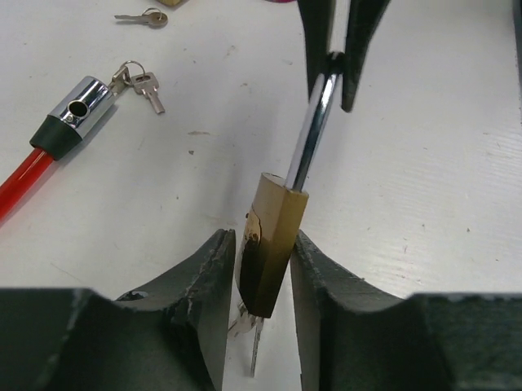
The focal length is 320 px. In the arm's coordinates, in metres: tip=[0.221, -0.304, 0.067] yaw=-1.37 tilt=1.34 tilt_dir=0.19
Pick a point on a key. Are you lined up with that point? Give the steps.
Key: at (145, 85)
Spot straight below the gripper: (261, 237)
Error right in the picture ≈ -0.089 m
Error up in the picture ≈ 0.135 m
Picture right, in the arm's axes = (cos(yaw), sin(yaw)) = (cos(-1.37), sin(-1.37)) = (0.199, -0.980)
Picture up, in the arm's axes = (-sin(yaw), cos(yaw)) = (0.980, 0.199)
Move = error right × picture right + error up × picture up = -0.089 × (0.199, -0.980) + 0.135 × (0.980, 0.199) = (0.115, 0.114) m
Goal = tip + move = (0.221, -0.304) + (0.115, 0.114) = (0.336, -0.190) m
Length of the move = √(0.115² + 0.114²) = 0.162 m
Lined up (within 0.02 m)? 0.162 ≥ 0.02, so no
